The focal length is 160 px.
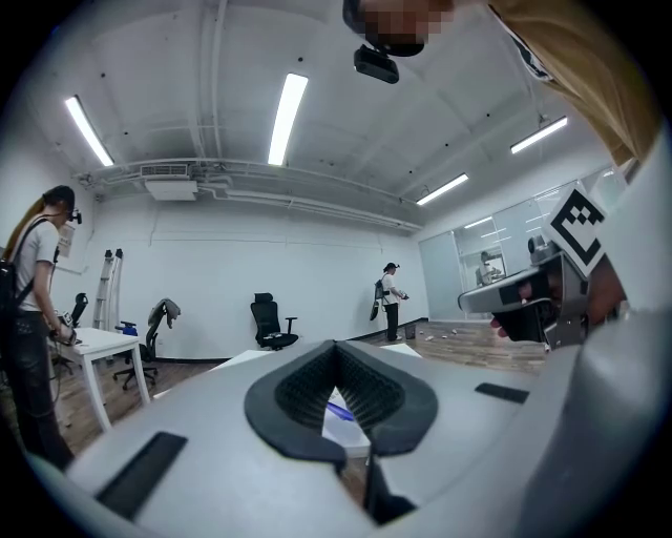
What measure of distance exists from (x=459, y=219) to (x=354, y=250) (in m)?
2.770

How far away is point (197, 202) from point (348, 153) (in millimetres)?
2934

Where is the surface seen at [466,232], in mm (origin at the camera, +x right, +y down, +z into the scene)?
(3204, -807, 3110)

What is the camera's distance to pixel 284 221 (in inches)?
115.59

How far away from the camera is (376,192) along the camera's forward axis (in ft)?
11.312

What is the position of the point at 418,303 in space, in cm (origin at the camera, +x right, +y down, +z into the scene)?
(241.2, 106.0, 413.1)

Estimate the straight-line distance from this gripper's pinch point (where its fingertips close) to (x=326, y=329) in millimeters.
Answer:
3028

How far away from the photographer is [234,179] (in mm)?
2365

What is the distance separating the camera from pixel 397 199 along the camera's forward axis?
148.56 inches

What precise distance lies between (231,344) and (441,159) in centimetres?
524.7

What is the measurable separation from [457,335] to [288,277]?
3342mm

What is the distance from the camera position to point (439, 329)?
119.02 inches

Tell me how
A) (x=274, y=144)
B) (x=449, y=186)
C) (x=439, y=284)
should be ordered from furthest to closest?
1. (x=439, y=284)
2. (x=449, y=186)
3. (x=274, y=144)

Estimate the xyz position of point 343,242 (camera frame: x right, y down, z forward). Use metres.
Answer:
(0.219, -0.530, 3.446)

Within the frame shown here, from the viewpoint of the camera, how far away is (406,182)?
11.336 feet

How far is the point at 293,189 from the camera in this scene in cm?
292.4

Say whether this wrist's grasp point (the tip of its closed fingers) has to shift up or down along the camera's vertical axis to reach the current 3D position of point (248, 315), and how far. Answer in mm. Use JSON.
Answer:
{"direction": "down", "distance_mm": 757}

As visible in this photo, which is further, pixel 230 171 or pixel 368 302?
pixel 368 302

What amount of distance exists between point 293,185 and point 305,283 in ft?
6.454

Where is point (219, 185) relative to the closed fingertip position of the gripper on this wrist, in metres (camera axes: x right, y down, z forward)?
(-1.754, -1.292, 1.846)

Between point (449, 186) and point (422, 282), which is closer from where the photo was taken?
point (449, 186)

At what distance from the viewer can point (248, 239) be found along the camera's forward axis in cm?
255.7

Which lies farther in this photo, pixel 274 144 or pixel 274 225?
pixel 274 225

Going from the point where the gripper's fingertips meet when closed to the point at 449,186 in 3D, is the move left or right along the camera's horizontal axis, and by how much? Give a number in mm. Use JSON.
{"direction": "right", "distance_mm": 2269}

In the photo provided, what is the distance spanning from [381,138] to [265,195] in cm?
219.3

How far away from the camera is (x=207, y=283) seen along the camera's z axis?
2111 mm

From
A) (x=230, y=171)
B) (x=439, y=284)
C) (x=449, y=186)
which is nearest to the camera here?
(x=230, y=171)
